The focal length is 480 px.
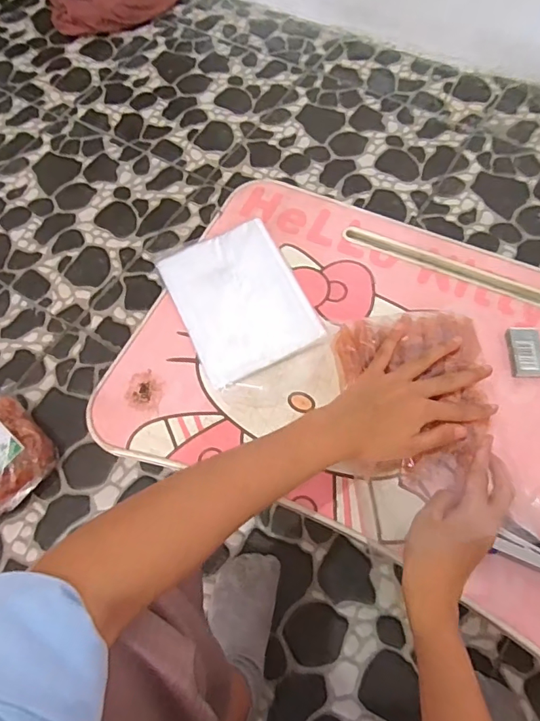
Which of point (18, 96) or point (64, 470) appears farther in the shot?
point (18, 96)

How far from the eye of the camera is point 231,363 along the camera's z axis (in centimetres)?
50.0

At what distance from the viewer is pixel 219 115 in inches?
39.76

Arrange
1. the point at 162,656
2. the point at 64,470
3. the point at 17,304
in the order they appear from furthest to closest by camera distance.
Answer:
the point at 17,304 → the point at 64,470 → the point at 162,656

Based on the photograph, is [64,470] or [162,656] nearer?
[162,656]

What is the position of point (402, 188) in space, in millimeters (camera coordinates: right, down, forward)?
(251, -324, 910)

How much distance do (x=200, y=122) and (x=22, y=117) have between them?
0.38m

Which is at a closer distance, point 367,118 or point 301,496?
point 301,496

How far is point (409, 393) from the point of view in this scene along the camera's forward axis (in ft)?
1.35

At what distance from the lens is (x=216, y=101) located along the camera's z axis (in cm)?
102.6

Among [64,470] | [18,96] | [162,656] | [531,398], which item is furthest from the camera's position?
[18,96]

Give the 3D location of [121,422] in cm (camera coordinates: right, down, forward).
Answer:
(-15.3, 6.4, 49.1)

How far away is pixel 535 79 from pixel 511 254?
1.424 feet

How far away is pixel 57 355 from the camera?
2.618 feet

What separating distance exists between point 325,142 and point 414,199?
0.23 meters

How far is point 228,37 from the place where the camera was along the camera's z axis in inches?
43.12

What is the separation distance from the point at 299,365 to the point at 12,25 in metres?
1.20

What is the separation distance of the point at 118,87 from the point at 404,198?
0.67 meters

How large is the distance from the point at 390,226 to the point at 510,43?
0.72m

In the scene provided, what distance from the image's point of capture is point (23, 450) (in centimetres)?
66.4

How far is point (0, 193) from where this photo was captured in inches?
36.82

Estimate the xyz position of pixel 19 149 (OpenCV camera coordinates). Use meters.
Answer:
(-0.516, -0.433, 0.983)

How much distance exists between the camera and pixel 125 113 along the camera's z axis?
1017 mm
